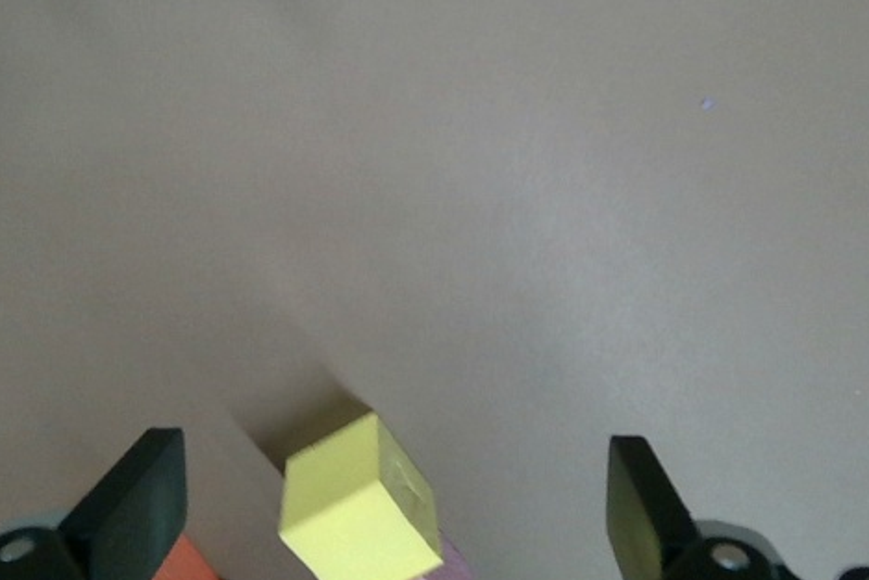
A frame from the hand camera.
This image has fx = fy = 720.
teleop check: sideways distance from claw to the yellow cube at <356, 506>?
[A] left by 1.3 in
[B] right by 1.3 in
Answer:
[A]
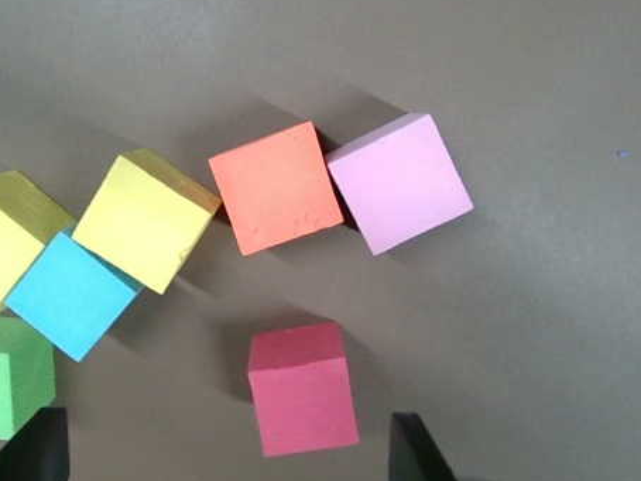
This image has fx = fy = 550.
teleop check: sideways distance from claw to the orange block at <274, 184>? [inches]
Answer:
right by 0.6 in
